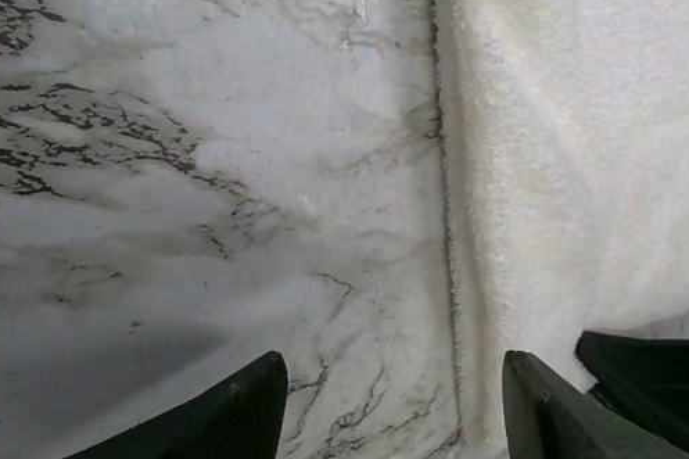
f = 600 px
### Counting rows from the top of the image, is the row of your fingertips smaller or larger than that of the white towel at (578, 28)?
The row number is larger for the fingertips.

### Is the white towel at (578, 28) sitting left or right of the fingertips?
Should be right.

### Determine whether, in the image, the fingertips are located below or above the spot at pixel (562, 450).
In the image, the fingertips are above the spot at pixel (562, 450).

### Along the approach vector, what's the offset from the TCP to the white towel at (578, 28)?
103 millimeters in the pointing direction.

